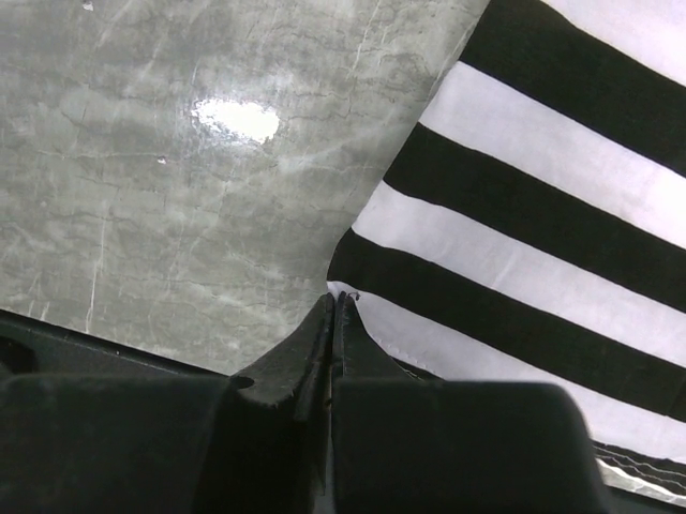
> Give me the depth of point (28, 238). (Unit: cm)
14.9
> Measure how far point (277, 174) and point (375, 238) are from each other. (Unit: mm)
38
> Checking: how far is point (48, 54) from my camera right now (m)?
0.121
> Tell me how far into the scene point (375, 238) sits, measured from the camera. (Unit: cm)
14.0
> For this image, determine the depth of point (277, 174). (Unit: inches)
5.3
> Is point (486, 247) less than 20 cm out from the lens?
yep
